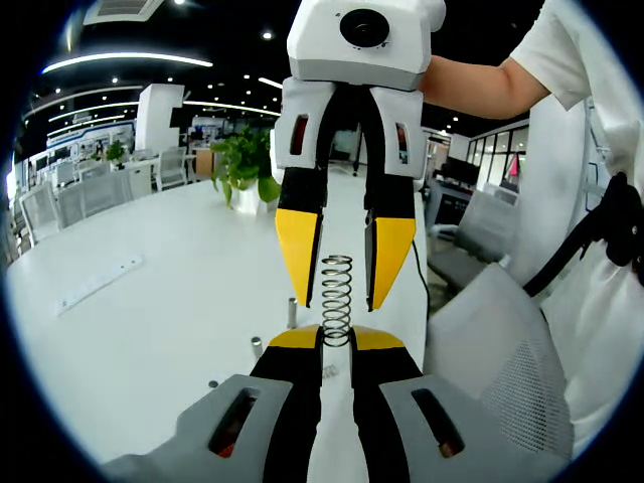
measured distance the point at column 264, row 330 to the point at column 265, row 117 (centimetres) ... 651
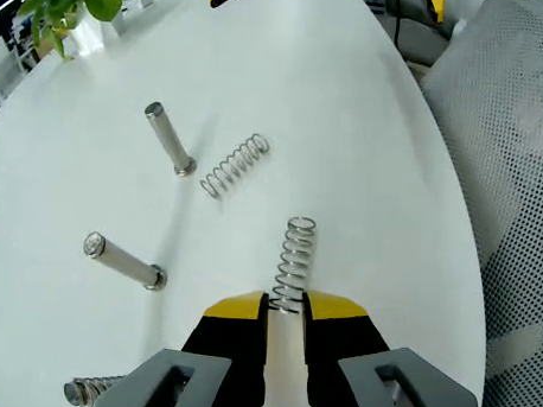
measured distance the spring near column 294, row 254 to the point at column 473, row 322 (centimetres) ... 12
